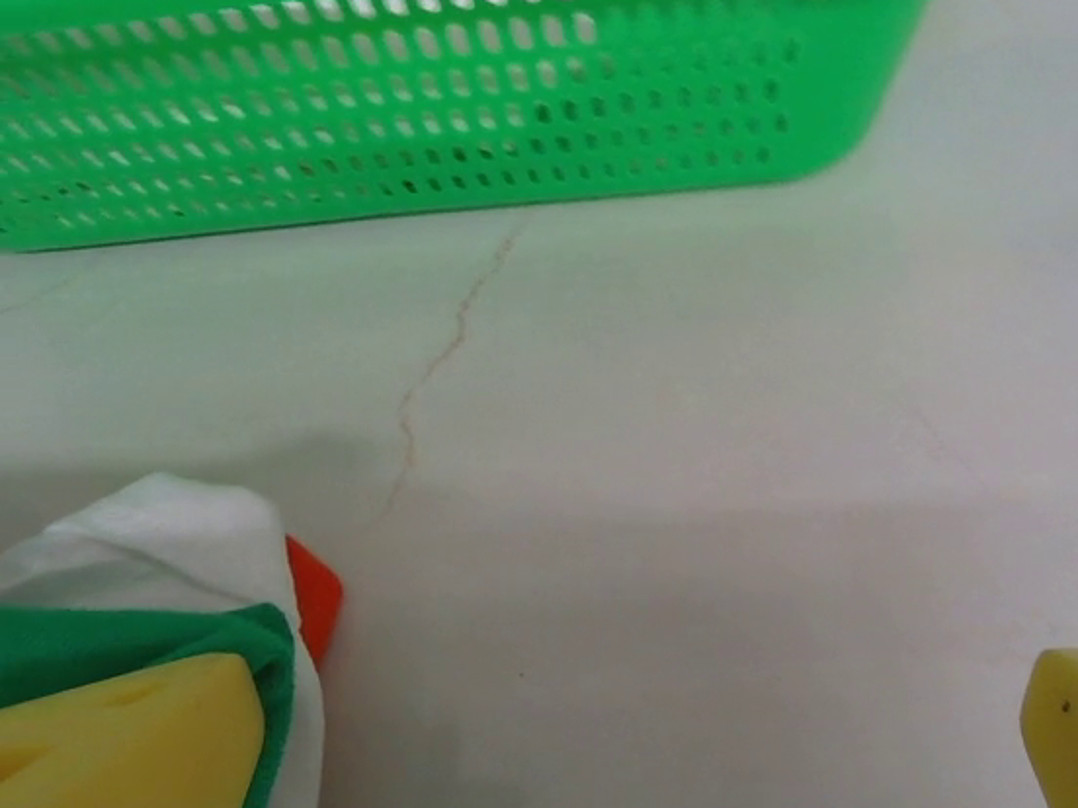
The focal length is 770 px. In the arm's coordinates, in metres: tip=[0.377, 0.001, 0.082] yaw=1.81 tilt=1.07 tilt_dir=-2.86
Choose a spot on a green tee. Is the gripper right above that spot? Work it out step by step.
Green tee: pixel (147, 641)
Going straight down, the gripper lands at: (667, 786)
Offset right in the image: about -0.065 m
Offset up in the image: about 0.008 m
Image right, in the arm's axes = (cos(yaw), sin(yaw)) = (cos(1.81), sin(1.81)) = (-0.237, 0.972)
Image up, in the arm's axes = (-sin(yaw), cos(yaw)) = (-0.972, -0.237)
Move = offset right * image right + offset up * image up = -0.065 * (-0.237, 0.972) + 0.008 * (-0.972, -0.237) = (0.008, -0.065) m
Target = tip + move = (0.377, 0.001) + (0.008, -0.065) = (0.385, -0.064) m
Length of the move = sqrt(0.008^2 + (-0.065)^2) = 0.065 m
Lined up (within 0.02 m)? 0.065 >= 0.02, so no
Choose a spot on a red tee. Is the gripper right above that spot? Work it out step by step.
Red tee: pixel (313, 594)
Going straight down, the gripper lands at: (667, 786)
Offset right in the image: about -0.072 m
Offset up in the image: about 0.036 m
Image right, in the arm's axes = (cos(yaw), sin(yaw)) = (cos(1.81), sin(1.81)) = (-0.237, 0.972)
Image up, in the arm's axes = (-sin(yaw), cos(yaw)) = (-0.972, -0.237)
Move = offset right * image right + offset up * image up = -0.072 * (-0.237, 0.972) + 0.036 * (-0.972, -0.237) = (-0.018, -0.079) m
Target = tip + move = (0.377, 0.001) + (-0.018, -0.079) = (0.359, -0.078) m
Length of the move = sqrt((-0.018)^2 + (-0.079)^2) = 0.081 m
Lined up (within 0.02 m)? 0.081 >= 0.02, so no
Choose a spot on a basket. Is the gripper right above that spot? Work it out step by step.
Basket: pixel (450, 106)
Going straight down, the gripper lands at: (667, 786)
Offset right in the image: about -0.045 m
Offset up in the image: about 0.145 m
Image right, in the arm's axes = (cos(yaw), sin(yaw)) = (cos(1.81), sin(1.81)) = (-0.237, 0.972)
Image up, in the arm's axes = (-sin(yaw), cos(yaw)) = (-0.972, -0.237)
Move = offset right * image right + offset up * image up = -0.045 * (-0.237, 0.972) + 0.145 * (-0.972, -0.237) = (-0.130, -0.078) m
Target = tip + move = (0.377, 0.001) + (-0.130, -0.078) = (0.247, -0.077) m
Length of the move = sqrt((-0.130)^2 + (-0.078)^2) = 0.152 m
Lined up (within 0.02 m)? 0.152 >= 0.02, so no
